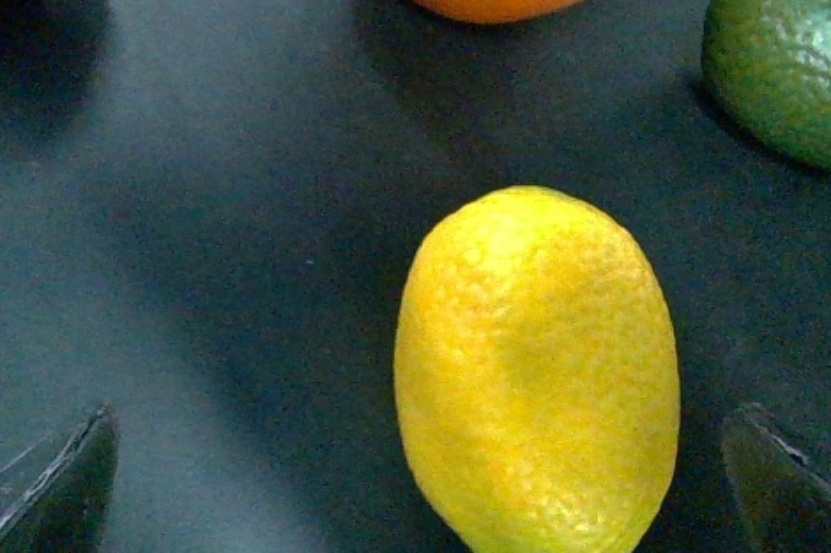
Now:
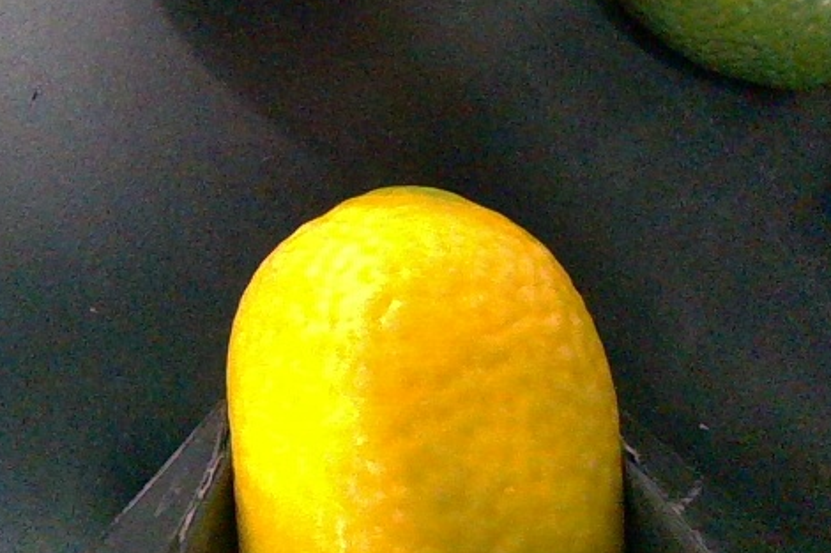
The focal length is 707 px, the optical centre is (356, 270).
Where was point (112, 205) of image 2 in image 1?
[322, 184]
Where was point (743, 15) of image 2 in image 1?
[803, 111]
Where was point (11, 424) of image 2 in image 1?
[244, 322]
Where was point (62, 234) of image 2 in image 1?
[287, 198]
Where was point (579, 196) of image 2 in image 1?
[661, 228]
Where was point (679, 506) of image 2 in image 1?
on the gripper
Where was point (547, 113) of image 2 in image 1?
[643, 165]
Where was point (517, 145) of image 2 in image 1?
[618, 185]
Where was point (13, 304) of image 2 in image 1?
[250, 241]
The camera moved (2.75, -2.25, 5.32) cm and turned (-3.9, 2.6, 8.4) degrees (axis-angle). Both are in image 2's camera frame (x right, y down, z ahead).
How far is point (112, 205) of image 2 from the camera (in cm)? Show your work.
Same point in image 1: (322, 184)
Lens distortion: small
Without the rotation = (322, 184) rotated by (3.9, -2.6, -8.4) degrees = (273, 143)
Shift in x = 273 - 112 = 161 px
Pixels from centre = 273 - 356 = -83 px
Depth = (focal length × move right - pixels from centre × move ahead) / shift = (707 × 2.75 - (-83) × 5.32) / 161 = (1944.25 - (-441.56)) / 161 = 2385.81 / 161 = 14.8 cm
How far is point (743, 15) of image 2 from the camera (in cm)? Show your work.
Same point in image 1: (803, 111)
Lens distortion: small
Without the rotation = (803, 111) rotated by (3.9, -2.6, -8.4) degrees = (737, 3)
Shift in y = 3 - 15 = -12 px
Pixels from centre = 3 - 270 = -267 px
Depth = (focal length × move down - pixels from centre × move ahead) / shift = (707 × (-2.25) - (-267) × 5.32) / (-12) = (-1590.75 - (-1420.44)) / (-12) = -170.31 / (-12) = 14.2 cm
